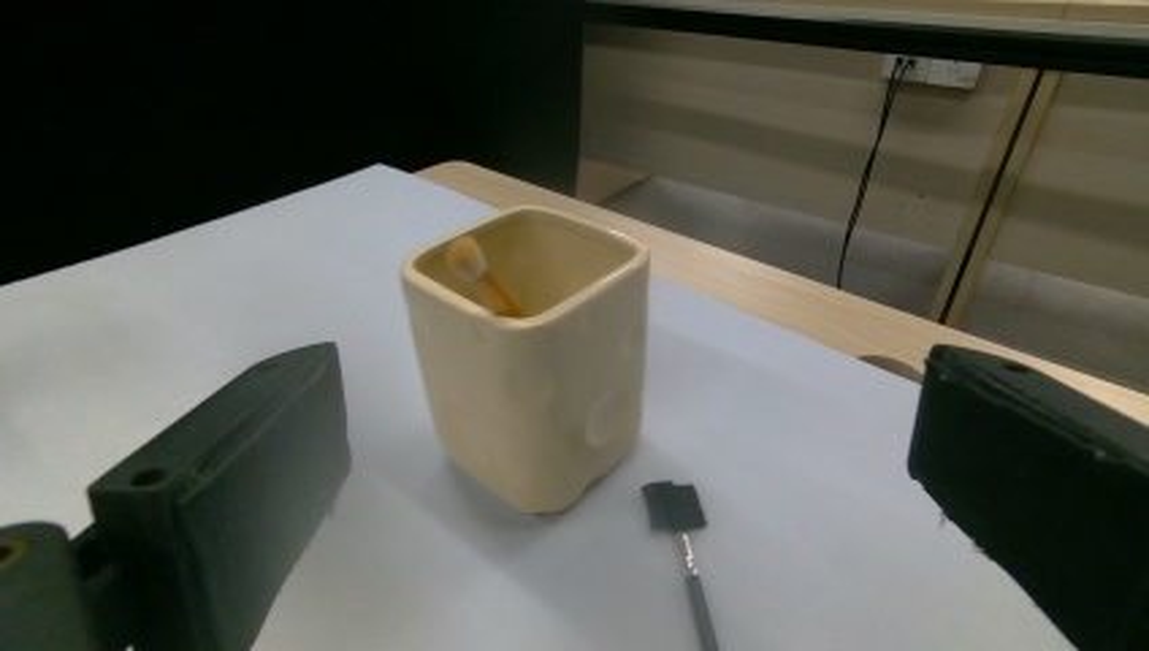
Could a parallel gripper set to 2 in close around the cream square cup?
nope
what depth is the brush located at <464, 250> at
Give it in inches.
7.1 in
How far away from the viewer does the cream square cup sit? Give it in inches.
8.4 in
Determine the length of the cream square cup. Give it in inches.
5.5 in
